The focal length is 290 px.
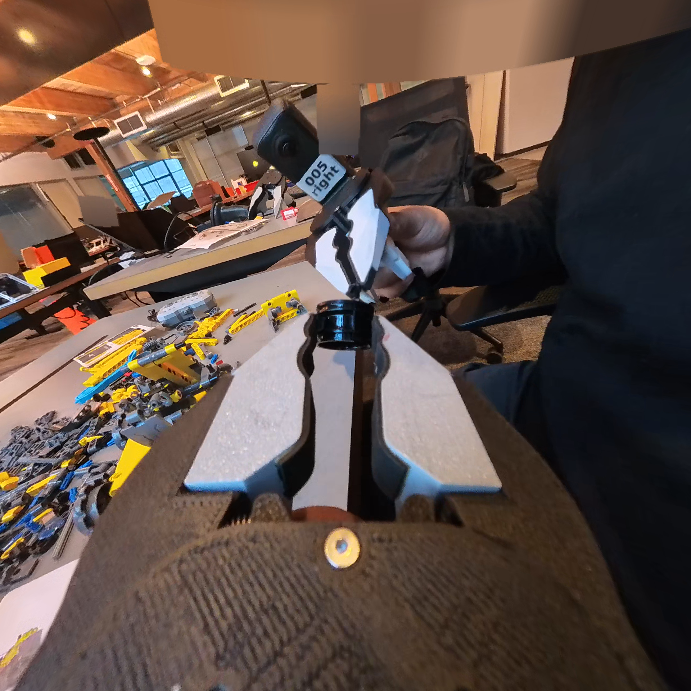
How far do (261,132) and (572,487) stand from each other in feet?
1.108

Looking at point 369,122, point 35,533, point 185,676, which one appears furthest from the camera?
point 369,122

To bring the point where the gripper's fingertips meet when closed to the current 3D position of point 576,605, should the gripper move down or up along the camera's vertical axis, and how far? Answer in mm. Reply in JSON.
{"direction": "down", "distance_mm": 57}

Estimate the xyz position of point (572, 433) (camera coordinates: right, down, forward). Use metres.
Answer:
(0.152, 0.059, 0.194)

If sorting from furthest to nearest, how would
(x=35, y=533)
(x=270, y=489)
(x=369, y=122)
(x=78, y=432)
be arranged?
(x=369, y=122) > (x=78, y=432) > (x=35, y=533) > (x=270, y=489)

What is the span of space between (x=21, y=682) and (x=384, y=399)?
7.9 cm

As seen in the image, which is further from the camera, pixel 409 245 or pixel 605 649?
pixel 409 245

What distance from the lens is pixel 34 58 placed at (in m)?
3.149

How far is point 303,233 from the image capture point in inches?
25.69

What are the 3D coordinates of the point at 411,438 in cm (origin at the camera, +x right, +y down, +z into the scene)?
(1.7, 2.4, 7.4)

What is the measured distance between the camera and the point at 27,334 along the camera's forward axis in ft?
13.469

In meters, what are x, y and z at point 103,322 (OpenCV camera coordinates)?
(-0.635, -0.060, 0.761)

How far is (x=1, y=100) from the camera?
132.82 inches

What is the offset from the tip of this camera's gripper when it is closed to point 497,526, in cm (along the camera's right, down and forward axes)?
(3.0, 5.0, -9.6)

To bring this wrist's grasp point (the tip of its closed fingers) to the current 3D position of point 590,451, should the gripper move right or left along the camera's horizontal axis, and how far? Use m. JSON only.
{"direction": "right", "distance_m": 0.150}

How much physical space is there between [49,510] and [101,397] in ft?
0.593

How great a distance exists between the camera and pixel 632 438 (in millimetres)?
154

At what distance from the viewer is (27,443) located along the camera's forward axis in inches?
13.11

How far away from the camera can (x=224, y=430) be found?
0.075 metres

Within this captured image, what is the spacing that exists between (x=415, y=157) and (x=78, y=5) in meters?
4.423

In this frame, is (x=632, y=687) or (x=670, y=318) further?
(x=670, y=318)

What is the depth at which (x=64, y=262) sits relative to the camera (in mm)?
2013

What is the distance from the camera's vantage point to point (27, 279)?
66.23 inches

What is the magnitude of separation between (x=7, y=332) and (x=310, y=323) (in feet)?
7.123

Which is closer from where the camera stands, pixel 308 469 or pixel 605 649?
pixel 605 649

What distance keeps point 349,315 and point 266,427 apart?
0.074 meters

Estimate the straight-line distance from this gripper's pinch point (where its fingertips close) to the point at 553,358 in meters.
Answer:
0.183
